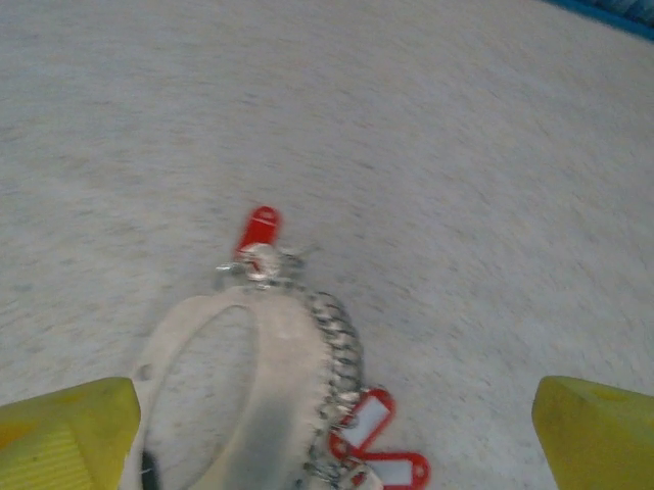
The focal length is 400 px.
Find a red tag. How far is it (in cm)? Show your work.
Pixel: (401, 470)
Edge pixels: (373, 471), (430, 471)
Size in the image = 430 - 373 = 57 px
Physical size ≈ 3.5 cm
Depth = focal length · physical size / size in the image = 400 · 3.5 / 57 = 24.6 cm
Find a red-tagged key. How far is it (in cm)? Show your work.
Pixel: (373, 412)
Edge pixels: (336, 456), (389, 393)
Size in the image = √((389 - 336)² + (456 - 393)²) = 82 px
Physical size ≈ 4.8 cm
Depth = focal length · physical size / size in the image = 400 · 4.8 / 82 = 23.4 cm
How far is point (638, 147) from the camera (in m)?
0.382
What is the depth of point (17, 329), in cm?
23.0
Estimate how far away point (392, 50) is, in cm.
36.7
